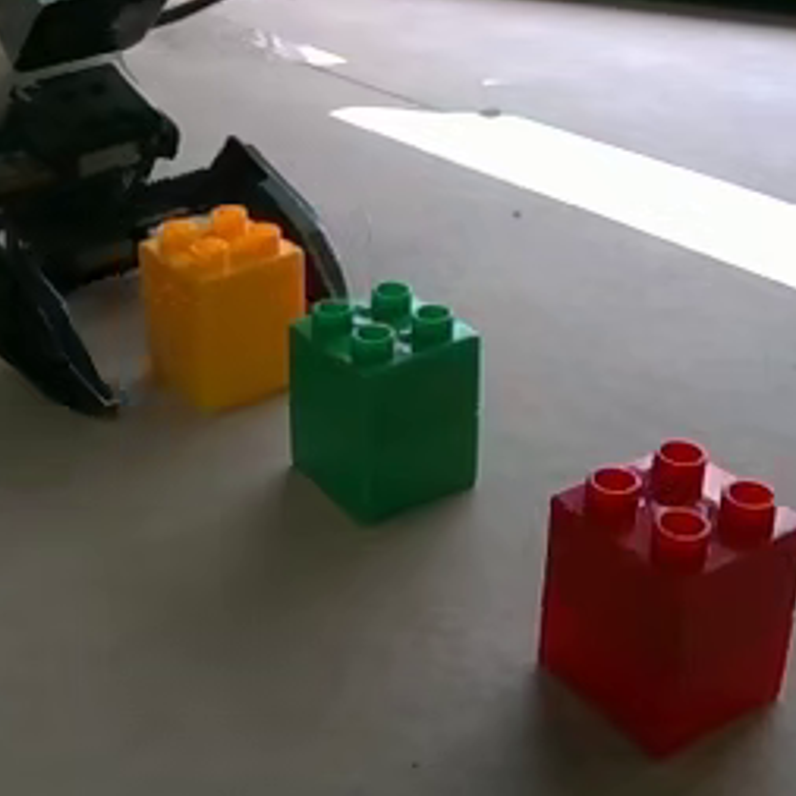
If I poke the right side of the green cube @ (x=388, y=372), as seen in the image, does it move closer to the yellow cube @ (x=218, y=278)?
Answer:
yes
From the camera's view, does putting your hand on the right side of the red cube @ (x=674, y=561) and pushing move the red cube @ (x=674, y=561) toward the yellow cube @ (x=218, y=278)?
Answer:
yes
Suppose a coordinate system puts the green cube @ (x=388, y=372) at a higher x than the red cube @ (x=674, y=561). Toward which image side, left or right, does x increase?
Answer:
left
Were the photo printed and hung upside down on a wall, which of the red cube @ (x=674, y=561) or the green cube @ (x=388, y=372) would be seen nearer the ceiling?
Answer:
the red cube
